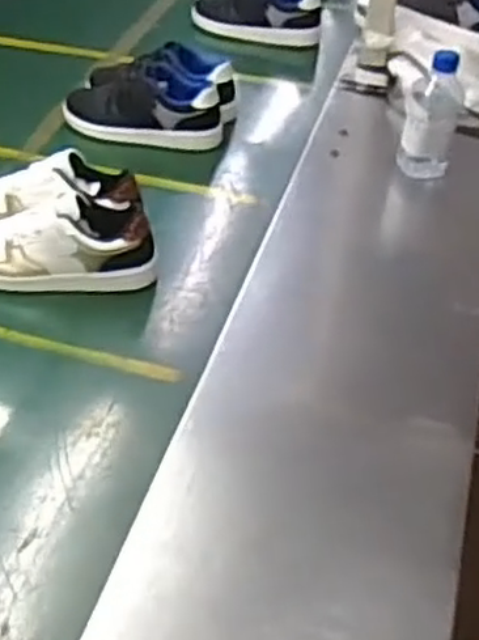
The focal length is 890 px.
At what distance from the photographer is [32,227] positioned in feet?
3.262

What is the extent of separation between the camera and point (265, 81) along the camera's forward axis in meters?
1.472

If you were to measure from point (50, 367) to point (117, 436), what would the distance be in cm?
12.3

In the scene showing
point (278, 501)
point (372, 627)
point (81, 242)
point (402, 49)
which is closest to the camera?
point (372, 627)

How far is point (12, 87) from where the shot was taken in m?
1.775

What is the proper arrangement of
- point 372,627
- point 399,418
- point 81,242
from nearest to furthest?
point 372,627
point 399,418
point 81,242

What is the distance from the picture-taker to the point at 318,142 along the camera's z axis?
129.5cm

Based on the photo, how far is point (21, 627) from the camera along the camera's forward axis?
2.270ft

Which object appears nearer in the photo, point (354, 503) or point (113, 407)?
point (354, 503)

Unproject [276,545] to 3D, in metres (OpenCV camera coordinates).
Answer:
(0.031, 0.188, 0.737)

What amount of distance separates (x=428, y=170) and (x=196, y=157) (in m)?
0.320

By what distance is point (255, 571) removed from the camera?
2.355ft

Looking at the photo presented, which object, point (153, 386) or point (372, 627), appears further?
point (153, 386)

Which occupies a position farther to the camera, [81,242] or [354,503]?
[81,242]

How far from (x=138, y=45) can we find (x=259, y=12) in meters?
0.220

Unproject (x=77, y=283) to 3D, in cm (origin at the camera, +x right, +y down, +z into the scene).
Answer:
(-18.8, -4.2, 101.9)

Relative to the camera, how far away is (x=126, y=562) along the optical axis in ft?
2.296

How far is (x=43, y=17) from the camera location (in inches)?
71.12

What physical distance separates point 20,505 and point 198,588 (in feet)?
0.634

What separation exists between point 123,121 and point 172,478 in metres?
0.667

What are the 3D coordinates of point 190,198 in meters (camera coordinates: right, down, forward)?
(-0.066, -0.162, 1.190)

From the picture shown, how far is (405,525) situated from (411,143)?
24.21 inches

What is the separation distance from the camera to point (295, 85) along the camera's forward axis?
4.885 ft
